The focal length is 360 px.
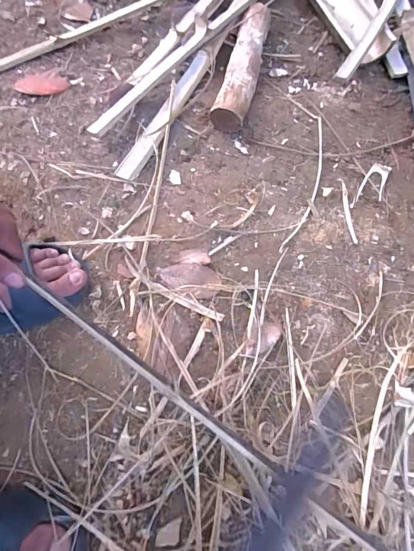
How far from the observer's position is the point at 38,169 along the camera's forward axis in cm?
61.1

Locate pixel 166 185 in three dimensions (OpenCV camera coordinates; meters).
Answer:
(-0.068, -0.156, 0.606)

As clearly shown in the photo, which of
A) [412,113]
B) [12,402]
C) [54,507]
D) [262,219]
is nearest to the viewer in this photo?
[54,507]

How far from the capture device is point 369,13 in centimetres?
72.0

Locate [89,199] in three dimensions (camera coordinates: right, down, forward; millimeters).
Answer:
(-192, -129, 599)

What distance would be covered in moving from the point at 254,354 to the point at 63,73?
0.628 metres

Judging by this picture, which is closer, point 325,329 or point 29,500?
point 29,500

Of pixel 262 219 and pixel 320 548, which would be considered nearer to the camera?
pixel 320 548

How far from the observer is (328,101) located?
2.224ft

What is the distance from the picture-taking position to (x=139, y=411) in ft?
1.641

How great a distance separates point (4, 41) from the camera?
70.9 cm

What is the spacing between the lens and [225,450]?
47.1cm

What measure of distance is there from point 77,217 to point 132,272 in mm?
140

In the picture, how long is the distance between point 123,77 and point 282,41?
1.188 feet

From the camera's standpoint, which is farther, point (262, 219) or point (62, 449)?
point (262, 219)

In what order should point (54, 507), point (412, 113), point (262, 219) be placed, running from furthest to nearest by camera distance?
point (412, 113) → point (262, 219) → point (54, 507)

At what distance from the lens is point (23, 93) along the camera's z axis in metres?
0.661

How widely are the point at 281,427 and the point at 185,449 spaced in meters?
0.123

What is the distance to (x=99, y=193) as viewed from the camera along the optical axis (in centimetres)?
60.4

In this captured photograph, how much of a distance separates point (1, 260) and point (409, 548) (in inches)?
21.27

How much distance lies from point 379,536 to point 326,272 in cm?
32.0

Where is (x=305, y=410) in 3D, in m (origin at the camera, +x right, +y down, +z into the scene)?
(0.130, 0.173, 0.493)

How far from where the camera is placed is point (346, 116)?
663 mm
